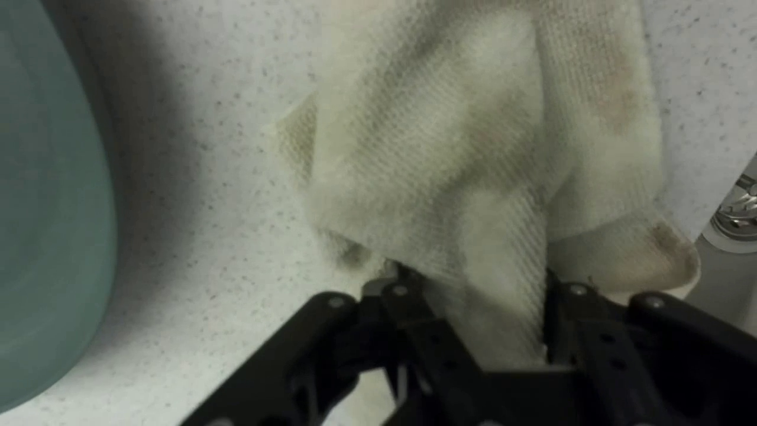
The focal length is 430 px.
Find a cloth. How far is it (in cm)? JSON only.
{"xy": [468, 148], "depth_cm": 13.4}
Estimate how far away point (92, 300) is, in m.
0.176
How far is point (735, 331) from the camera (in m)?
0.106
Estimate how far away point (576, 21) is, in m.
0.133
